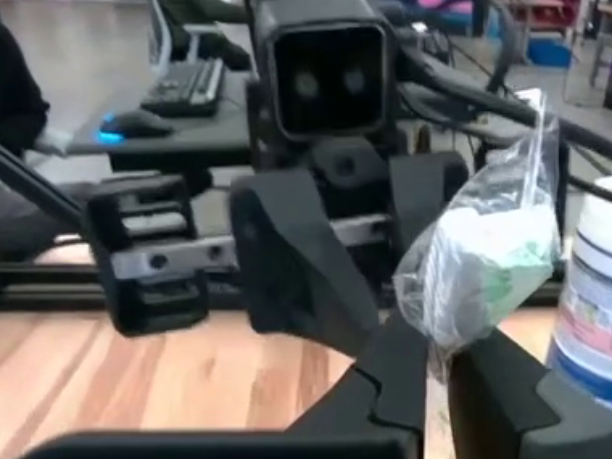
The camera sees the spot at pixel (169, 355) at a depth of 56.6 cm.
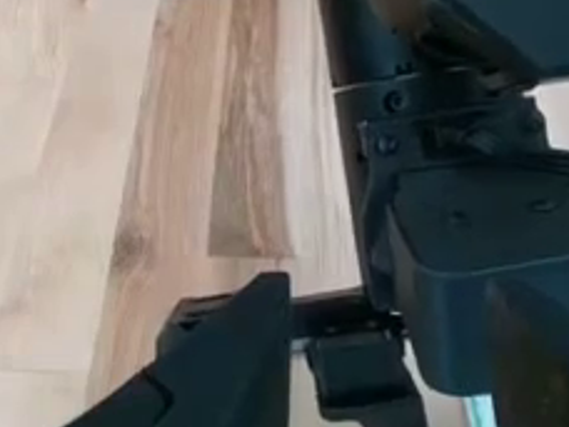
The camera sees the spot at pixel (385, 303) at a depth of 22.2 cm.
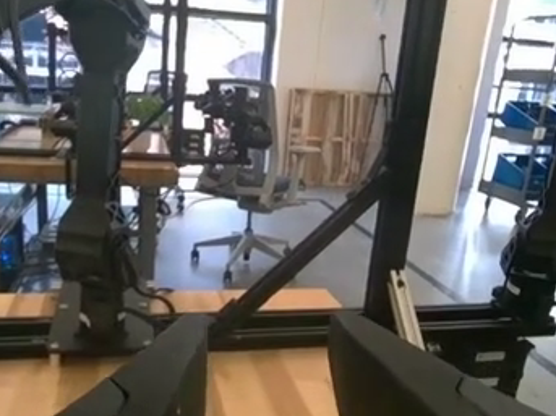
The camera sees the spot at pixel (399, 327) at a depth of 66.2 cm.
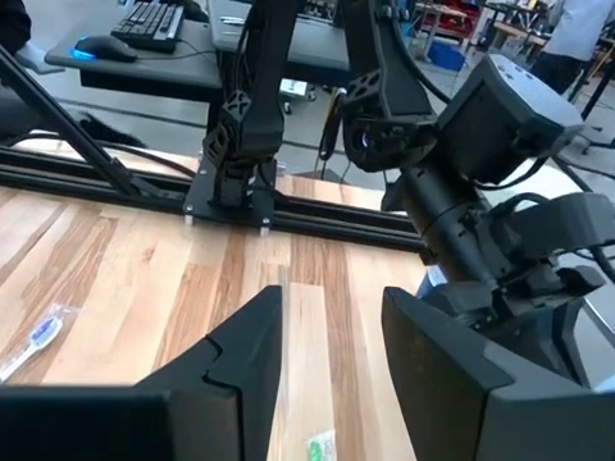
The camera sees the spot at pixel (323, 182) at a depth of 76.1 cm.
